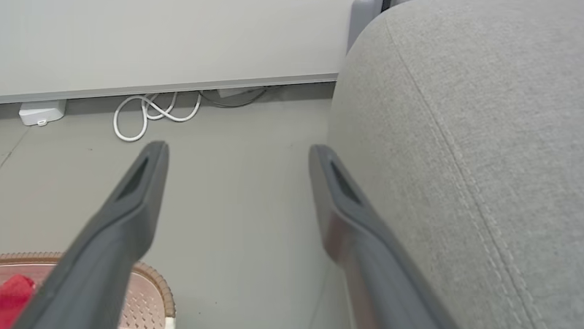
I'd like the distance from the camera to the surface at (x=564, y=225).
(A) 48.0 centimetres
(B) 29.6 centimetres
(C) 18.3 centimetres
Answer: (C) 18.3 centimetres
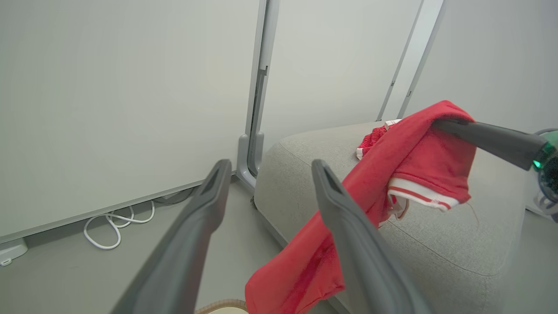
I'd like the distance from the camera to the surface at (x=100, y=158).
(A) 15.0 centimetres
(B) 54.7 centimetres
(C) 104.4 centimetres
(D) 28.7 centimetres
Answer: (B) 54.7 centimetres
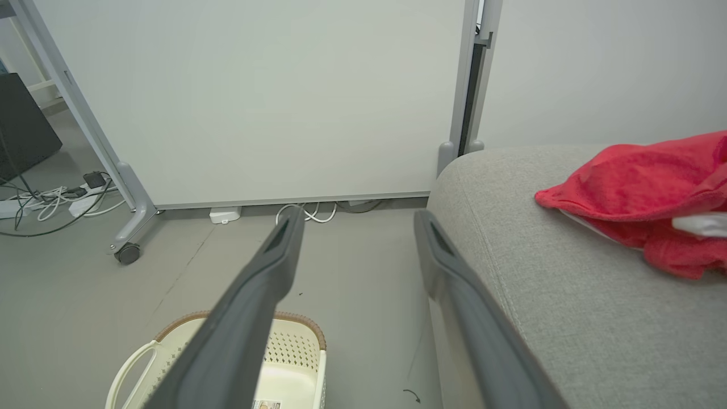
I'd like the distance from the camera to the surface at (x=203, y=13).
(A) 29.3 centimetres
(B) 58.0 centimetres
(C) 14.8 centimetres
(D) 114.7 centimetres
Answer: (B) 58.0 centimetres
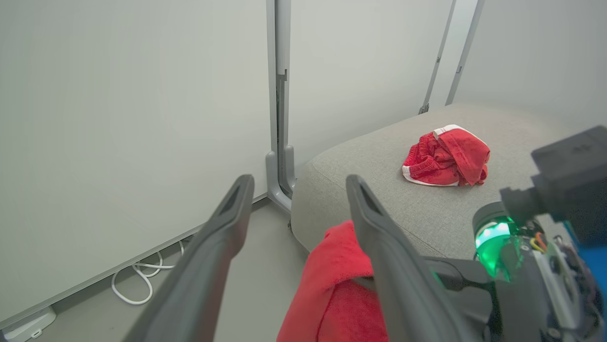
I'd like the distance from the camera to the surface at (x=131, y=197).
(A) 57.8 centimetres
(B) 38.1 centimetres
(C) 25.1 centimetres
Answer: (A) 57.8 centimetres
